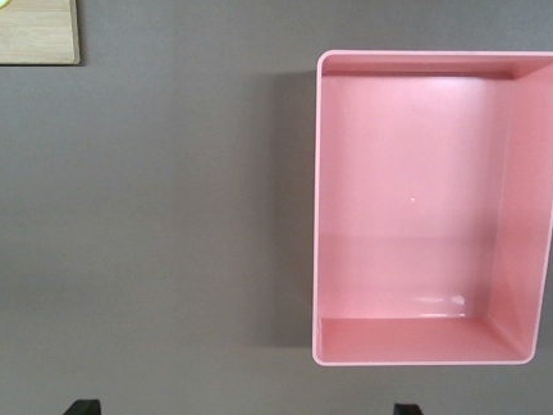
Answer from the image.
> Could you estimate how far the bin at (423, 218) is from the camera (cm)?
58.7 cm
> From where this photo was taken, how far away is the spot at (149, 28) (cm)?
55.0 cm
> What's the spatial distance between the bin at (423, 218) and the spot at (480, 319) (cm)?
15.3 cm
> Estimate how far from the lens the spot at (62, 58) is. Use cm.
54.7 cm
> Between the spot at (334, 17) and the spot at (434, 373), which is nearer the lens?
the spot at (334, 17)
